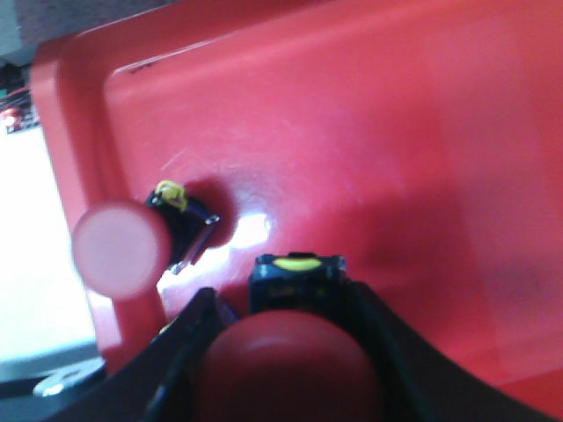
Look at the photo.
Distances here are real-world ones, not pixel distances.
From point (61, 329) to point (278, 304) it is 19.2 cm.
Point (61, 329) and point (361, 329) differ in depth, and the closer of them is point (361, 329).
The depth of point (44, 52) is 21.7 cm.
